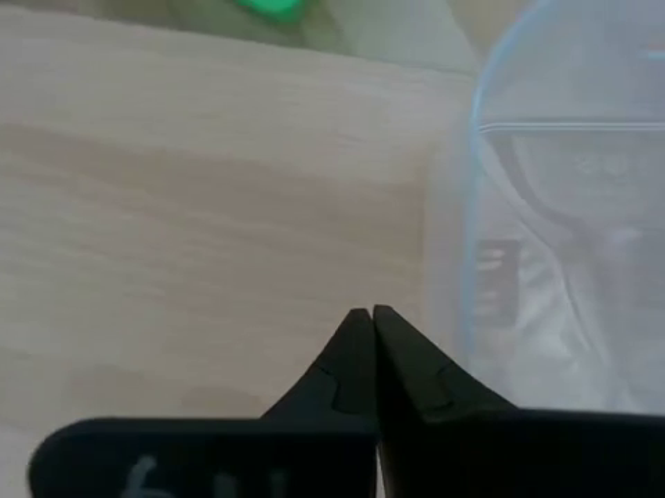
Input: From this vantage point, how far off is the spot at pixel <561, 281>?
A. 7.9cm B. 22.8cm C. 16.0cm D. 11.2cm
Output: C
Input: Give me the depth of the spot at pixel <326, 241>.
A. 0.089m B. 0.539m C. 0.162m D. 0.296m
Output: C
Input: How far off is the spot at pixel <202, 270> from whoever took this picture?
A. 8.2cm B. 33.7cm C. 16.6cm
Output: C
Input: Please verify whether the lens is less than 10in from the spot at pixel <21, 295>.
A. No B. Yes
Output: B
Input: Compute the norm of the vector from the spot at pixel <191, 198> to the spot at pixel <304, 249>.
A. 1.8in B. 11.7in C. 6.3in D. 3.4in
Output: A
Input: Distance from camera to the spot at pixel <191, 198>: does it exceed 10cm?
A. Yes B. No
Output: A
